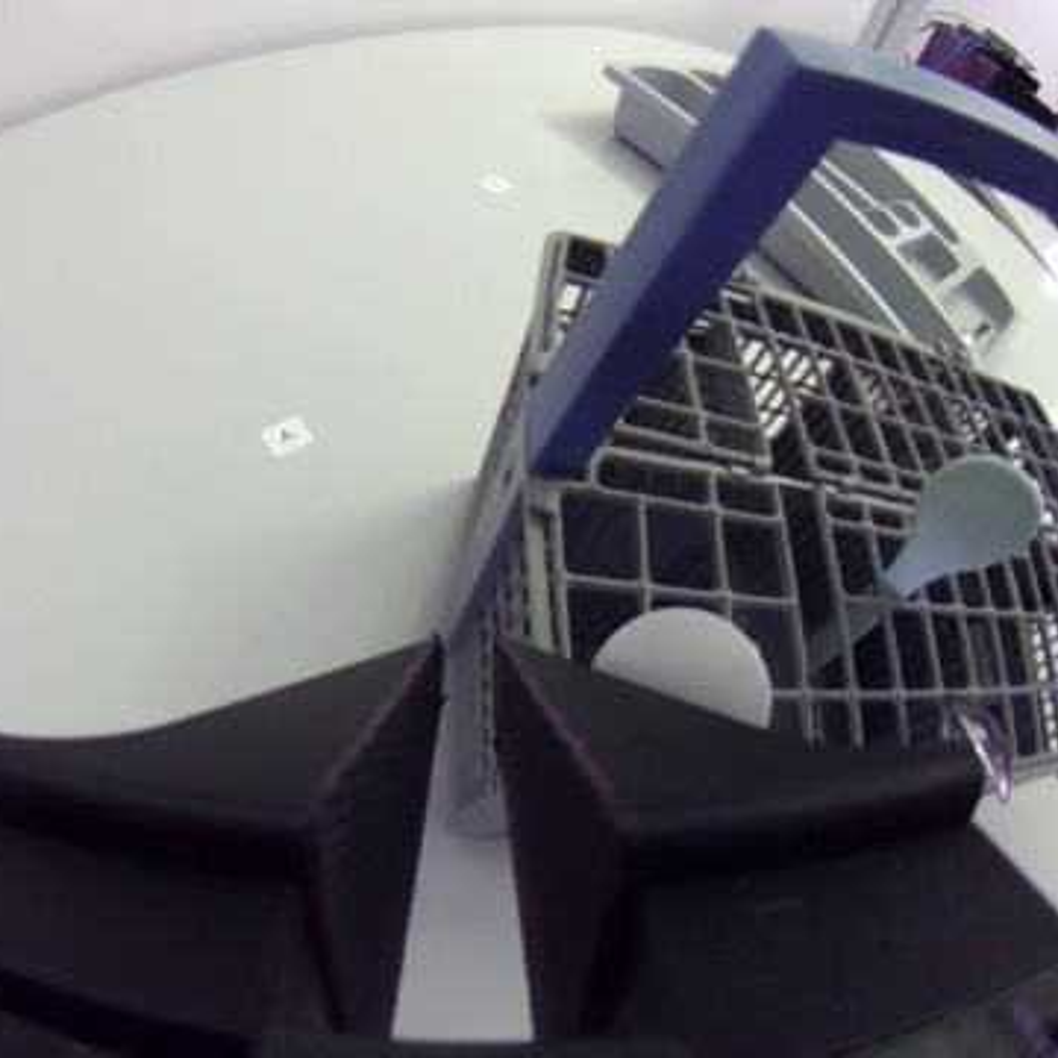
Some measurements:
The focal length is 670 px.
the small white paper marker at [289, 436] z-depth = 26.3 cm.
